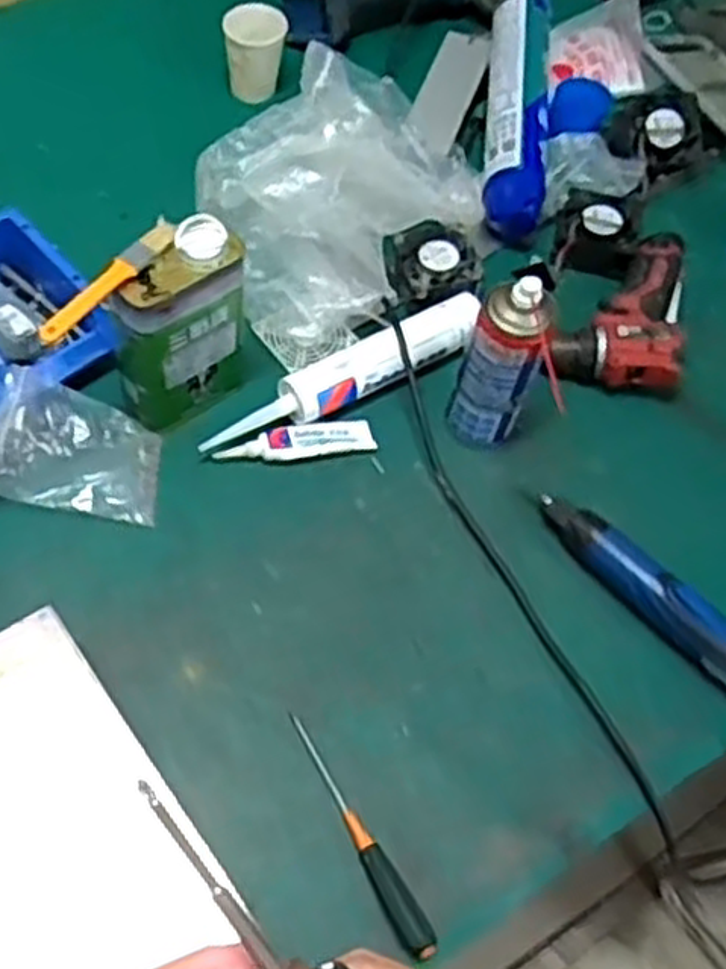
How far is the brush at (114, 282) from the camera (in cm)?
82.5
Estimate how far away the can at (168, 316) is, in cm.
90.4
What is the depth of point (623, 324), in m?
0.986
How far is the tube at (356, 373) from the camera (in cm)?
97.0
